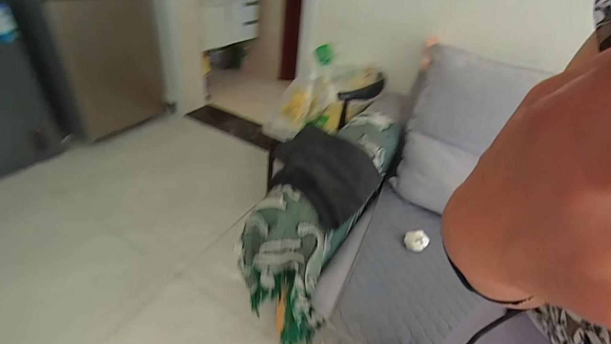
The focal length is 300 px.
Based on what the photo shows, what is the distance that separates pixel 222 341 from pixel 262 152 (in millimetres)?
1284

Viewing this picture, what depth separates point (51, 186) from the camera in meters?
1.62

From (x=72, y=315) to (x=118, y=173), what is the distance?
85.1 centimetres

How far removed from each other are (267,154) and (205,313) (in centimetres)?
119.7

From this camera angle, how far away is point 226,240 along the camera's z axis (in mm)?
1409

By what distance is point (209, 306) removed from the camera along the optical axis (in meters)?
1.09

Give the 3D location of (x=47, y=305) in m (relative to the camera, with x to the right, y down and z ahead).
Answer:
(-1.013, 0.524, 1.187)

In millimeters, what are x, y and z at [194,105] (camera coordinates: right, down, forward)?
(-995, -595, 2736)

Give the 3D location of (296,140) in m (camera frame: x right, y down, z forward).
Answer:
(-0.023, -0.085, 0.821)

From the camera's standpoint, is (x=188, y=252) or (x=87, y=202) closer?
(x=188, y=252)

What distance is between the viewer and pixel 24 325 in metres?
1.12

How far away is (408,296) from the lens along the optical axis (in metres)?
0.78

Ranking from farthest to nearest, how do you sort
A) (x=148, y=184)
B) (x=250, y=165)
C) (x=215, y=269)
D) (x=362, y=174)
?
1. (x=250, y=165)
2. (x=148, y=184)
3. (x=215, y=269)
4. (x=362, y=174)

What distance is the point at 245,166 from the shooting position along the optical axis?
2.01 m

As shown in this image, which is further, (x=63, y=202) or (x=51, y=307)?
(x=63, y=202)

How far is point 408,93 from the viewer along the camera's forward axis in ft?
4.54

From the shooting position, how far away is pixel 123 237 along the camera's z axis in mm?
1419

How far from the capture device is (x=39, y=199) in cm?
153.8

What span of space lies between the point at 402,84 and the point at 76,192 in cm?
176.7

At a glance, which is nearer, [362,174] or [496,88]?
[362,174]

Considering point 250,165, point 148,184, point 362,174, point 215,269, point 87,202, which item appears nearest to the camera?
point 362,174

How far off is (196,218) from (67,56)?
1.21 metres

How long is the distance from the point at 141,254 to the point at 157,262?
3.26 inches
